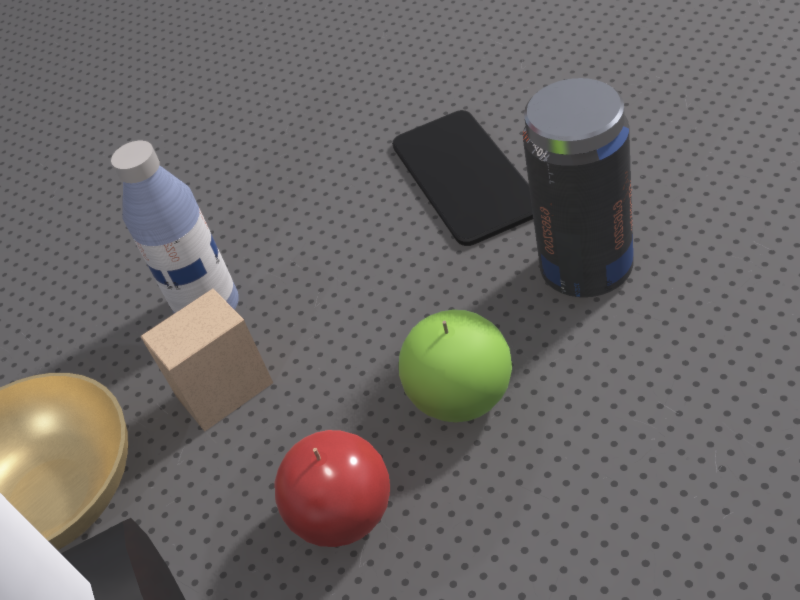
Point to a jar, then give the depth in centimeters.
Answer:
[580,186], 64.7 centimeters

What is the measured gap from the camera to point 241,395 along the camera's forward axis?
2.366 ft

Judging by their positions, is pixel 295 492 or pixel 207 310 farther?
pixel 207 310

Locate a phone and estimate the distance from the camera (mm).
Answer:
[465,177], 835 mm

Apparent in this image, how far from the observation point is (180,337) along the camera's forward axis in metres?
0.683

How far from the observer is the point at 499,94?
3.004 feet

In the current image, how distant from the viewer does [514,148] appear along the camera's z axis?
2.824 feet

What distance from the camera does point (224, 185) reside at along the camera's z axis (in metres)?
0.904

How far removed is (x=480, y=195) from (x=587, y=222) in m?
0.162

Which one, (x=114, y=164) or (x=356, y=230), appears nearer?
(x=114, y=164)

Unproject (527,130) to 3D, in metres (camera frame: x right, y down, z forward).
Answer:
(0.082, -0.110, 0.647)

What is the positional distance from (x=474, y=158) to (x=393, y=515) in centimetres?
33.8

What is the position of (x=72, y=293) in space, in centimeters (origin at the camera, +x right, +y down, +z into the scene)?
(-27.7, -0.5, 84.6)

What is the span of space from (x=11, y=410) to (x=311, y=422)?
0.221m

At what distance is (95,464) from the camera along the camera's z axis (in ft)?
2.333

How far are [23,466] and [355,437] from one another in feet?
0.875

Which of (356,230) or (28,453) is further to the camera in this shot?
(356,230)

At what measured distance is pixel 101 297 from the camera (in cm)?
83.5

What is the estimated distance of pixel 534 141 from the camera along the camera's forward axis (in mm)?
643
